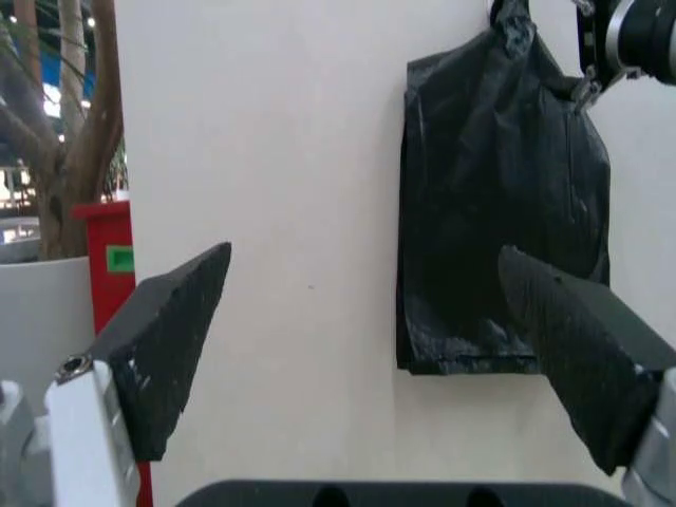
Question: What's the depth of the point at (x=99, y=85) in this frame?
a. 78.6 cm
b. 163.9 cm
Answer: a

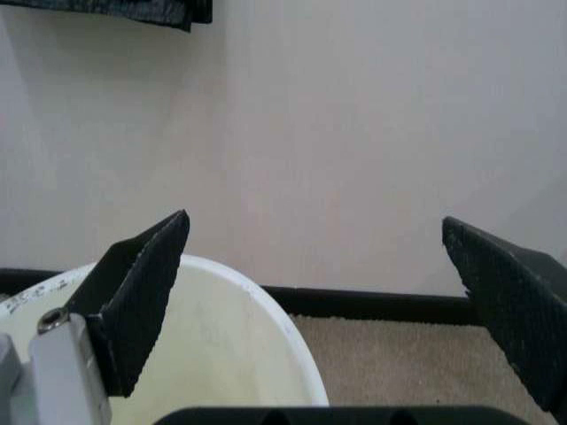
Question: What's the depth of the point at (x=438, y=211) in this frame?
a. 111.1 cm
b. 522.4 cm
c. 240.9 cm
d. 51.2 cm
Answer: d

